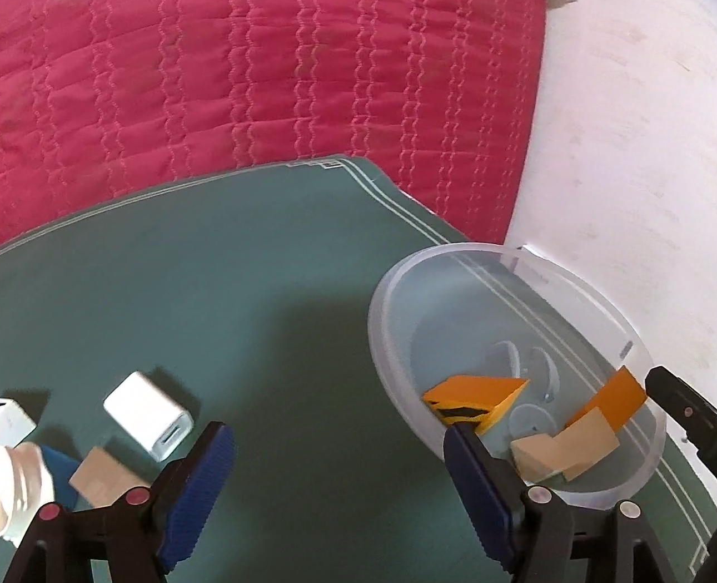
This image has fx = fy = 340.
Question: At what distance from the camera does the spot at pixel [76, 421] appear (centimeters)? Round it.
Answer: 15 centimeters or so.

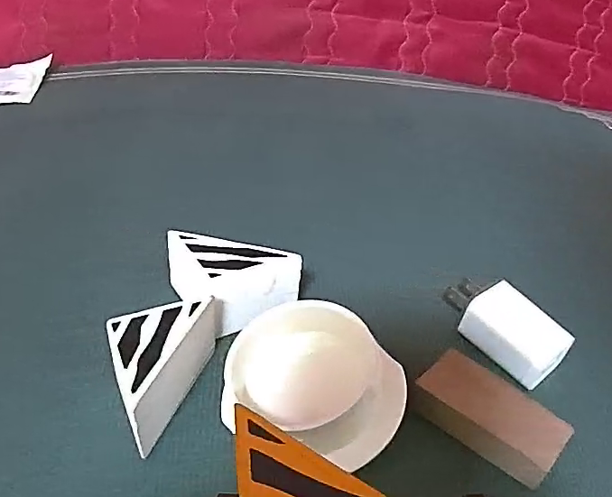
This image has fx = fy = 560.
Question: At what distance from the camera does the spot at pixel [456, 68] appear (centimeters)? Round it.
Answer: 57 centimeters or so.

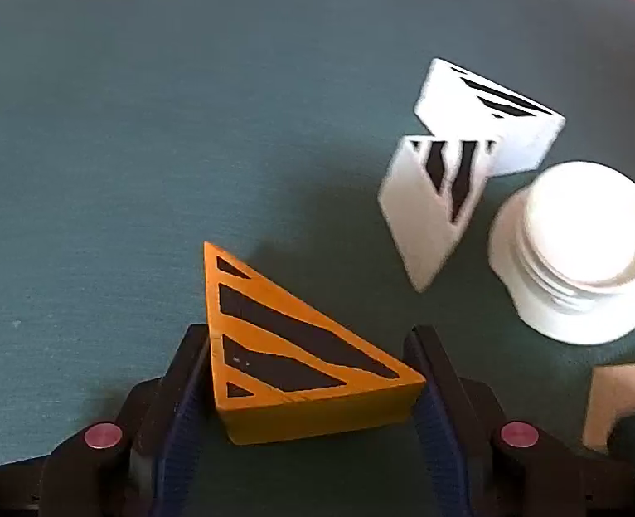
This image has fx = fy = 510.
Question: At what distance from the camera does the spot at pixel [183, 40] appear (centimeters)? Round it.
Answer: 22 centimeters or so.

